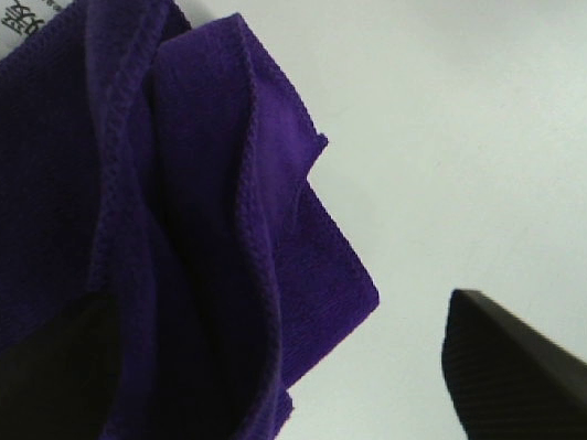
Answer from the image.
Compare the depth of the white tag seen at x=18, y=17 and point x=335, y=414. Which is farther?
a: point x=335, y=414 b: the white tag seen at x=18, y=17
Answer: a
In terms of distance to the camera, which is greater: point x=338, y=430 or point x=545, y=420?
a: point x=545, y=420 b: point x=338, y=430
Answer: b
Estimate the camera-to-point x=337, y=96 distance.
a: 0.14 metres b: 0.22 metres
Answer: b
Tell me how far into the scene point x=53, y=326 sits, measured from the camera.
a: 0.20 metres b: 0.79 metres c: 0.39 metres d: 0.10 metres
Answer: d
